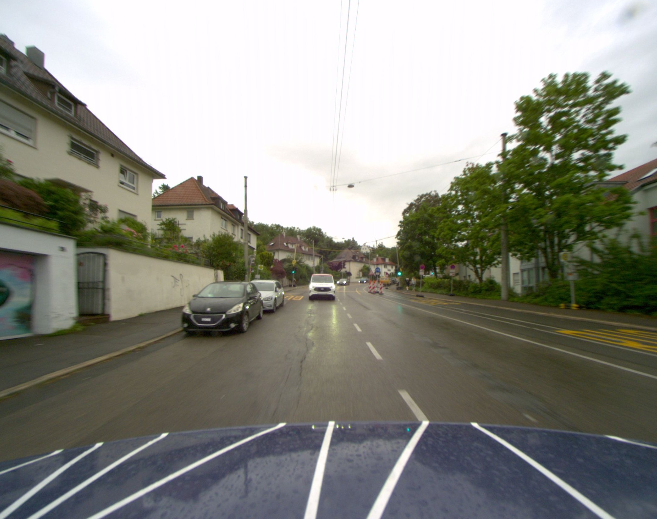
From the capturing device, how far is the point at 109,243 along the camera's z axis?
9.23 metres

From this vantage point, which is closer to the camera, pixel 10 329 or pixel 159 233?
pixel 10 329

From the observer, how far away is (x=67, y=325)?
23.6ft

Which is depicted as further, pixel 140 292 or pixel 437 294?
pixel 437 294

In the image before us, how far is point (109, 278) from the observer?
885cm

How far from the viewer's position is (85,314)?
28.6 feet

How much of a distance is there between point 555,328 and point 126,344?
12.2 meters

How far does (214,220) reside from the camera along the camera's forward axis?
30.4 metres

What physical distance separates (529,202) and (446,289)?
14.0 m

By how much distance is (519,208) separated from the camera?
14.3 meters

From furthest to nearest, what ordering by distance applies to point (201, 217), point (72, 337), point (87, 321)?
point (201, 217) → point (87, 321) → point (72, 337)

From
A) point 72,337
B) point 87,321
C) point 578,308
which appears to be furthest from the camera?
point 578,308

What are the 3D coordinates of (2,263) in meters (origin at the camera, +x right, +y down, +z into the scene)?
(-7.24, 0.11, 6.31)

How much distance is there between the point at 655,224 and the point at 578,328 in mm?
14419

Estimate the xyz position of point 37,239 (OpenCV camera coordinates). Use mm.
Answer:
(-6940, -443, 6811)

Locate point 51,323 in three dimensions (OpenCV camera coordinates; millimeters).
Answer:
(-6810, 1596, 6844)

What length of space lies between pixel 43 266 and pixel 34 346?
197cm

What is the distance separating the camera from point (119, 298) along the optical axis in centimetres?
915

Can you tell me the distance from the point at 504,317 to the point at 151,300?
45.9 ft

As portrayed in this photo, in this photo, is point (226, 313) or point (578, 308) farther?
point (578, 308)

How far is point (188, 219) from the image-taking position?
3000cm

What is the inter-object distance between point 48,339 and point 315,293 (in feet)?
47.4

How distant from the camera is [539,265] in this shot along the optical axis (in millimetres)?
23273
